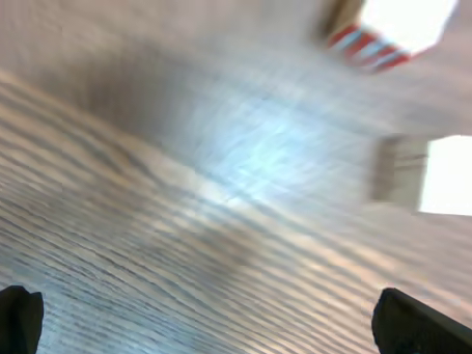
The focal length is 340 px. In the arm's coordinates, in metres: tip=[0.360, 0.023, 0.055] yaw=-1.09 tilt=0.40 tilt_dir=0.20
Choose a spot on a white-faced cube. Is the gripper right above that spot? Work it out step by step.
White-faced cube: at (464, 173)
Going straight down, the gripper lands at: (178, 250)
Gap right in the picture ≈ 0.116 m
Gap up in the picture ≈ 0.038 m
Picture right, in the arm's axes = (cos(yaw), sin(yaw)) = (cos(-1.09), sin(-1.09)) = (0.462, -0.887)
Picture up, in the arm's axes = (-sin(yaw), cos(yaw)) = (0.887, 0.462)
Move = gap right × picture right + gap up × picture up = 0.116 × (0.462, -0.887) + 0.038 × (0.887, 0.462) = (0.087, -0.085) m
New position = tip + move = (0.360, 0.023) + (0.087, -0.085) = (0.447, -0.062) m
Distance to move = √(0.087² + (-0.085)²) = 0.122 m
Lined up (within 0.02 m)? 0.122 ≥ 0.02, so no
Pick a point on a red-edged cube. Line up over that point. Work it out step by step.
Red-edged cube: at (387, 25)
Going straight down, the gripper lands at: (178, 250)
Gap right in the picture ≈ 0.078 m
Gap up in the picture ≈ 0.095 m
Picture right, in the arm's axes = (cos(yaw), sin(yaw)) = (cos(-1.09), sin(-1.09)) = (0.462, -0.887)
Picture up, in the arm's axes = (-sin(yaw), cos(yaw)) = (0.887, 0.462)
Move = gap right × picture right + gap up × picture up = 0.078 × (0.462, -0.887) + 0.095 × (0.887, 0.462) = (0.120, -0.025) m
New position = tip + move = (0.360, 0.023) + (0.120, -0.025) = (0.480, -0.002) m
Distance to move = √(0.120² + (-0.025)²) = 0.123 m
Lined up before moving (within 0.02 m)? 0.123 ≥ 0.02, so no
